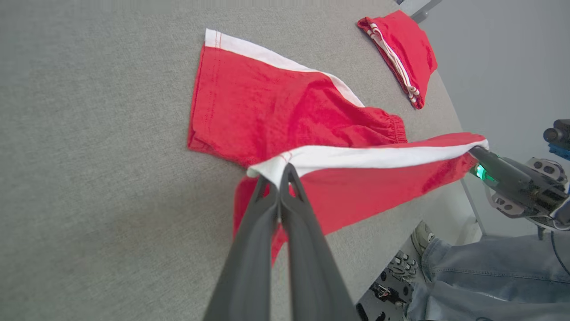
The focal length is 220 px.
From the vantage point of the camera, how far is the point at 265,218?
7.7cm

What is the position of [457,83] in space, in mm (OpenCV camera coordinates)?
(894, -367, 1099)

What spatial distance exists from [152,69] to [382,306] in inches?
31.00

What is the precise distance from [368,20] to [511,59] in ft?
3.211

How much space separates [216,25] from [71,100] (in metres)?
0.183

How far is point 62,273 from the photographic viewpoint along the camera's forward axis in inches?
6.23

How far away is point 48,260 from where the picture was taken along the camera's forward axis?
15.6 cm

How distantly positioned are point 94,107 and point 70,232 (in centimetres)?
11.0

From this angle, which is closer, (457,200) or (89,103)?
(89,103)

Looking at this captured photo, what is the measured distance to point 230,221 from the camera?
0.738 ft

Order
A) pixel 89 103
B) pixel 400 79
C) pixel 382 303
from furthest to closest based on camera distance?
pixel 382 303 → pixel 400 79 → pixel 89 103

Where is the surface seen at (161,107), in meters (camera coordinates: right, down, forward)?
(-0.124, -0.048, 0.223)

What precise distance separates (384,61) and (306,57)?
0.667 feet

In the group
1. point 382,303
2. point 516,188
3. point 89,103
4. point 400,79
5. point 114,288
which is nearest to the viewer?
point 114,288

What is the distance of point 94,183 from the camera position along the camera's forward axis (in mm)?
182

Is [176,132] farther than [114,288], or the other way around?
[176,132]

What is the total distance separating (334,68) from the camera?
14.07 inches

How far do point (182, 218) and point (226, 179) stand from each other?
0.056m

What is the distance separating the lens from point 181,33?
0.850ft

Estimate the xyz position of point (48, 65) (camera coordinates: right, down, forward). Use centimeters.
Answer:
(-21.5, -8.2, 19.0)

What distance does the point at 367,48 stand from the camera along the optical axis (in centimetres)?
42.2

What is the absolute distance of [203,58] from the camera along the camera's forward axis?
0.256 m

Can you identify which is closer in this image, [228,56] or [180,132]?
[180,132]
